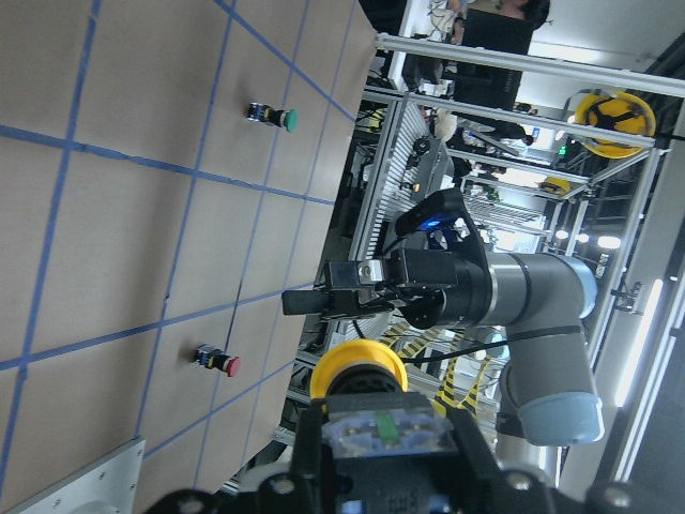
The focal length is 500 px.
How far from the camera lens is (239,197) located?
897 millimetres

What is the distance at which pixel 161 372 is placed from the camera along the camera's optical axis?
2.648 feet

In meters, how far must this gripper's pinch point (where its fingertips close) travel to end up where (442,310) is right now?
0.249

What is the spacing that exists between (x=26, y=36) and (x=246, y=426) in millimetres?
1016

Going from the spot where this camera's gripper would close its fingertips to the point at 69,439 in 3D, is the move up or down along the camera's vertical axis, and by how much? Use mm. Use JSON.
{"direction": "down", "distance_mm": 177}

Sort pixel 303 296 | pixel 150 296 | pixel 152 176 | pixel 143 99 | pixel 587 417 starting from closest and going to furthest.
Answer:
pixel 303 296 < pixel 587 417 < pixel 143 99 < pixel 152 176 < pixel 150 296

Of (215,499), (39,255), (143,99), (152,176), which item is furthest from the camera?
(152,176)

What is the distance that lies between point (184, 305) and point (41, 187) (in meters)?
0.353

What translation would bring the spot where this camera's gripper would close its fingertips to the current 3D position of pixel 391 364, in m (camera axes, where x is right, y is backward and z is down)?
(0.006, -0.036, -0.016)

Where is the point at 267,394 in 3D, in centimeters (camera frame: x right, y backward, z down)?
(-21.0, -132.5, 36.2)

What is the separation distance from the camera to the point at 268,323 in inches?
47.29

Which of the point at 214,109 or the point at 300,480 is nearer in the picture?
the point at 300,480

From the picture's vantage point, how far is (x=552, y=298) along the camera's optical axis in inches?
19.24

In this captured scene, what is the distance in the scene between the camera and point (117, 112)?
1.884ft

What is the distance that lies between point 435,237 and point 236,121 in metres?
0.484

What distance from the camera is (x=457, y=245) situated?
44.7 centimetres

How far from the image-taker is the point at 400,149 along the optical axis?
204.4 centimetres

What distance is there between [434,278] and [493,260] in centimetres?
11.5

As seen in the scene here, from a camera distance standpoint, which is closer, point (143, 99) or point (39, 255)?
point (39, 255)

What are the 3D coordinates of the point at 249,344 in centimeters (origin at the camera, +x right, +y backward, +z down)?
(-21.7, -112.7, 19.4)

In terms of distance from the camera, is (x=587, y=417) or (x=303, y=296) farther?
(x=587, y=417)

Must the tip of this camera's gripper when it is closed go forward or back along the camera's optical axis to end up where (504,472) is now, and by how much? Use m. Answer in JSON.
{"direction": "back", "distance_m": 0.047}

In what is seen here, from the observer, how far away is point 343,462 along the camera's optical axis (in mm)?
126

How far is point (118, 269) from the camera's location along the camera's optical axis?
0.648m

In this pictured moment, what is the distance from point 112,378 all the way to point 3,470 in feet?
0.550

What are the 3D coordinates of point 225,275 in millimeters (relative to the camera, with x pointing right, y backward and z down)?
(-225, -929, 31)

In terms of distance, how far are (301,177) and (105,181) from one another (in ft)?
1.971
